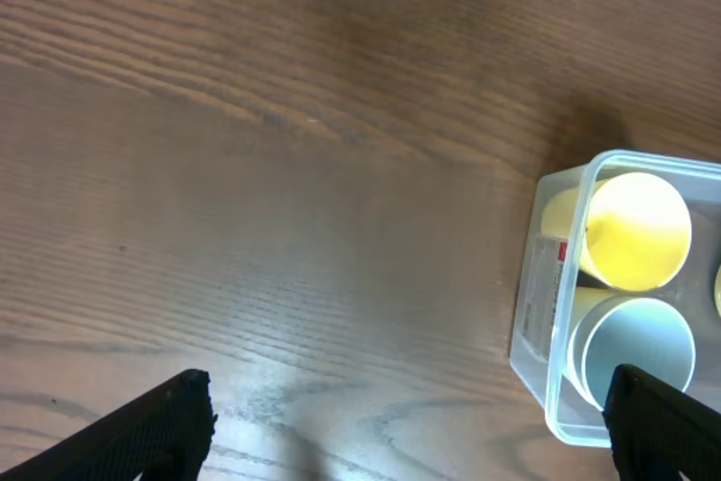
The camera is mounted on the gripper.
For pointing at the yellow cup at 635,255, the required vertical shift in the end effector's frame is down.
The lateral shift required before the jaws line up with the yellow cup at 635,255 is 16.2 centimetres right.
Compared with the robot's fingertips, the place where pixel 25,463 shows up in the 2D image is lower.
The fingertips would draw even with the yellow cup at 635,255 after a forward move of 20.1 centimetres.
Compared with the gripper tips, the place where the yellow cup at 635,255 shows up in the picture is higher.
